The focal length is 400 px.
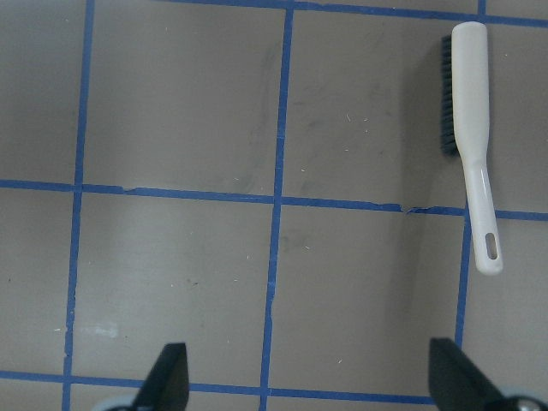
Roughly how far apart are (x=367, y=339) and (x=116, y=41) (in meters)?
0.48

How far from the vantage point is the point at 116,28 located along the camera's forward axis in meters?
0.48

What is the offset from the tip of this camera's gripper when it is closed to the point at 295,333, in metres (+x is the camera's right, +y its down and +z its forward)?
(0.014, 0.099, 0.334)

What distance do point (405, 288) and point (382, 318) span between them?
0.05 metres

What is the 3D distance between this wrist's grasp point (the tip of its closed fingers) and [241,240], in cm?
33.4

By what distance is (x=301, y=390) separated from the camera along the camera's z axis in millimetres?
497

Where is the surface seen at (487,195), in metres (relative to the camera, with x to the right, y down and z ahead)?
(0.226, -0.012, 0.422)

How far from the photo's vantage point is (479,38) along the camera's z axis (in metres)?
0.43

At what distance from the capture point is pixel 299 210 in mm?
489

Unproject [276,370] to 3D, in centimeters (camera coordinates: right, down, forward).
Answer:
(0.2, 20.4, 49.6)

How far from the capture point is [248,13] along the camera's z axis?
1.571 ft

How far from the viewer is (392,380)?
0.50 meters

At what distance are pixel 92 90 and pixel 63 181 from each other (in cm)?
11.7

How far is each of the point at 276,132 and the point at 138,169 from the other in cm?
17.5

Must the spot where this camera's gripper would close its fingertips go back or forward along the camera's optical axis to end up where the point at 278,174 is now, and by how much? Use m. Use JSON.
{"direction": "forward", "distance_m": 0.326}

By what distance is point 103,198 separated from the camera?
486 mm

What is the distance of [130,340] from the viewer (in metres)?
0.49

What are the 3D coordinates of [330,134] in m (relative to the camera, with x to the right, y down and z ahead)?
(0.067, -0.089, 0.485)

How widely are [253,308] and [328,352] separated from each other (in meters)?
0.11

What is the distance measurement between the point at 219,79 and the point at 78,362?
39.2 cm

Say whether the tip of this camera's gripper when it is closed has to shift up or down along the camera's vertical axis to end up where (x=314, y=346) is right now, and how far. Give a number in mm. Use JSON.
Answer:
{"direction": "down", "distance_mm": 116}

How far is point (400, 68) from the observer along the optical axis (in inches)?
18.99
